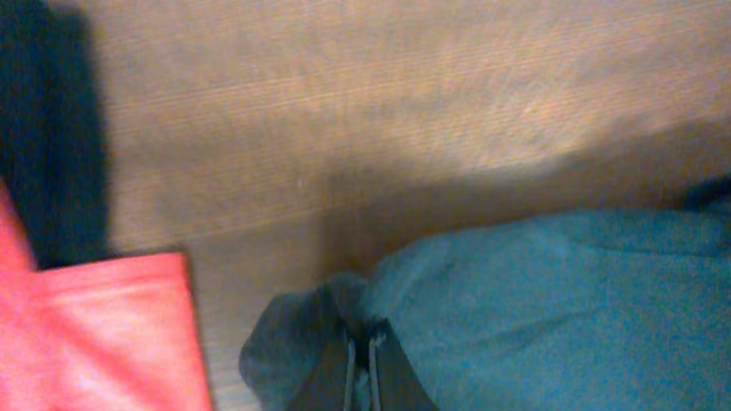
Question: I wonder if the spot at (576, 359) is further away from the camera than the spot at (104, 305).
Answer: yes

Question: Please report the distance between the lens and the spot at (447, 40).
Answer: 7.2 inches

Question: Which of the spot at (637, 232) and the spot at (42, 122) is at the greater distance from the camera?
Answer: the spot at (637, 232)

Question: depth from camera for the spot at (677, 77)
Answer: 7.7 inches

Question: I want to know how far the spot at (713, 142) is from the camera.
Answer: 7.8 inches

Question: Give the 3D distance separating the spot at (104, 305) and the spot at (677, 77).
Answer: 11.9 inches

